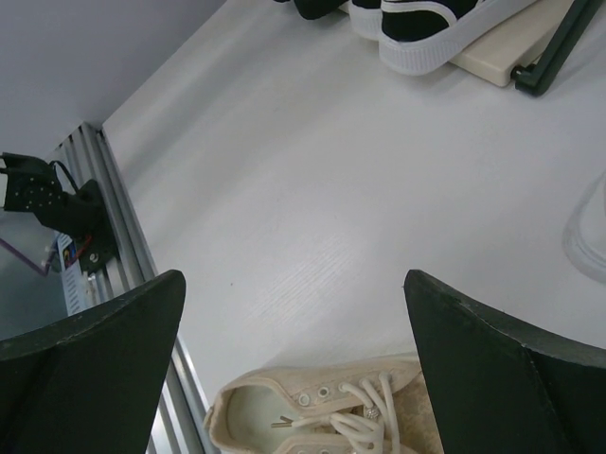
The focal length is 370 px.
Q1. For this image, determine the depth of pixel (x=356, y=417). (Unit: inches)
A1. 10.2 in

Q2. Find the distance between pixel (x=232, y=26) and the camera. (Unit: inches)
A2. 26.8 in

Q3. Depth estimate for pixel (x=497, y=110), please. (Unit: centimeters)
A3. 37.8 cm

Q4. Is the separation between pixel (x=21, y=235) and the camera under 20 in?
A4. no

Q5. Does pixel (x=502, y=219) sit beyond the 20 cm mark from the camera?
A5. yes

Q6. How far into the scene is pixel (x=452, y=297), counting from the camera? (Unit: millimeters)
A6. 112 mm

